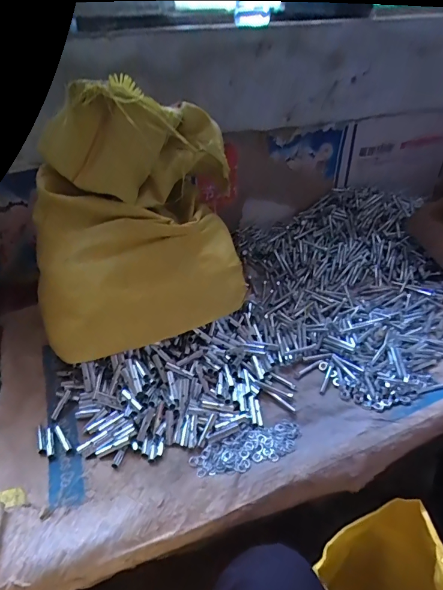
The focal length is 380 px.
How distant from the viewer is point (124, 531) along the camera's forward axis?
1.288 ft

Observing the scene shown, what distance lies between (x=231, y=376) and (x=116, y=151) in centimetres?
34.1

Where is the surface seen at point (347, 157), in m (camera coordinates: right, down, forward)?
(0.314, -0.341, 0.936)

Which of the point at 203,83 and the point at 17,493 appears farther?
the point at 203,83

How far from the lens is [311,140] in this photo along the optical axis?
2.821 ft

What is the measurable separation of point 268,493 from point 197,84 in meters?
0.756

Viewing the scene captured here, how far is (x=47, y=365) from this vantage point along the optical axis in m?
0.612

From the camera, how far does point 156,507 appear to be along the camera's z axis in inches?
16.34

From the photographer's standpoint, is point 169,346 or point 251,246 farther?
point 251,246

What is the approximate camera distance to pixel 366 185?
0.988 metres

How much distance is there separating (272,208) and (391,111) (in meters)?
0.471

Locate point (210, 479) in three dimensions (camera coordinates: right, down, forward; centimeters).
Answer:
(-1.2, 21.8, 44.4)

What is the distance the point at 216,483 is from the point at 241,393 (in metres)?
0.122

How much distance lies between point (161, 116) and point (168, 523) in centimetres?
48.3

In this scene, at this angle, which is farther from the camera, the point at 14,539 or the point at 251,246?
the point at 251,246

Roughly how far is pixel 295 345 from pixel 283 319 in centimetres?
7.0

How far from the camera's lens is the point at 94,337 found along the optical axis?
53.1cm

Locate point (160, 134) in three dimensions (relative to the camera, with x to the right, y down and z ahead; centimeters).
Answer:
(-8.0, -21.1, 49.4)

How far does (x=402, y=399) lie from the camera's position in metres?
0.531

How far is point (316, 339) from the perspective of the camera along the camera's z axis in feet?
2.083

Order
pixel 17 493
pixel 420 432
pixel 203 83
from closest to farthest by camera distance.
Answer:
pixel 17 493 < pixel 420 432 < pixel 203 83

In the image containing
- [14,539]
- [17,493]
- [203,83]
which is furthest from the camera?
[203,83]

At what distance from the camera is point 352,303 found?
725 millimetres
